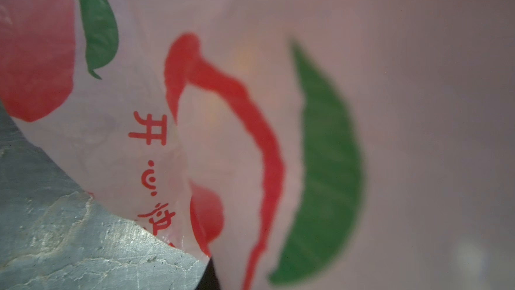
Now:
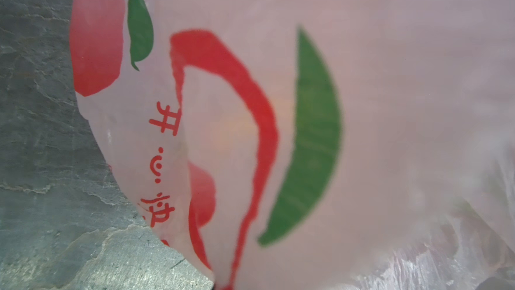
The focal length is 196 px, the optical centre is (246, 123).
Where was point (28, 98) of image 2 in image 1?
out of view
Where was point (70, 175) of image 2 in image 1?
[25, 136]
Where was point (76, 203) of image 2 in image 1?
[42, 166]
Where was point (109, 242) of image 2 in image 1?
[93, 202]
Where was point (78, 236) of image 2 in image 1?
[54, 200]
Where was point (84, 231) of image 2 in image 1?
[61, 194]
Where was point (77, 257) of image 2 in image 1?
[60, 221]
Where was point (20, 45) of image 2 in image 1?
out of view
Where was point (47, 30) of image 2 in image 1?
out of view
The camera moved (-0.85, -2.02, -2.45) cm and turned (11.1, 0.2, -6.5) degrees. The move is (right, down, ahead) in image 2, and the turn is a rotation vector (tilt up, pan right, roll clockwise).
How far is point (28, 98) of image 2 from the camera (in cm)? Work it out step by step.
Match in image 1: out of view, so can't triangulate
Estimated depth ≈ 13.1 cm
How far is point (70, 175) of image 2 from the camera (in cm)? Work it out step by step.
Match in image 1: (25, 136)
Lens distortion: small
Corrected for the turn = (25, 136) rotated by (-11.1, -0.2, 6.5) degrees = (17, 149)
Parallax in x = 17 − 70 = -53 px
Pixels from centre = 17 − 246 = -229 px
Depth = (focal length × move right − pixels from centre × move ahead) / parallax = (196 × (-0.85) − (-229) × (-2.45)) / (-53) = (-166.6 − 561.05) / (-53) = -727.65 / (-53) = 13.7 cm
